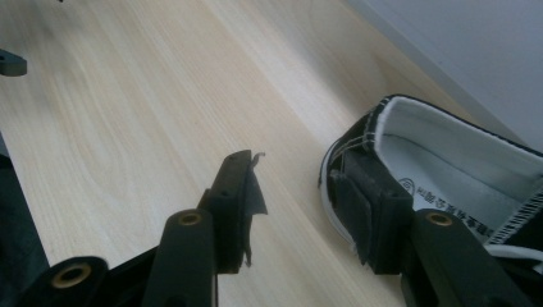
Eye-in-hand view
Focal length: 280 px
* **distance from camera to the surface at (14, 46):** 24.1 cm
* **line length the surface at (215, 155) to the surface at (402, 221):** 14.1 cm
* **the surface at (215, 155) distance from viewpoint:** 19.2 cm
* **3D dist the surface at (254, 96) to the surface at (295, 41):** 5.2 cm
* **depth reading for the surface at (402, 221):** 7.2 cm
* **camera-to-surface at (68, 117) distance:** 21.6 cm
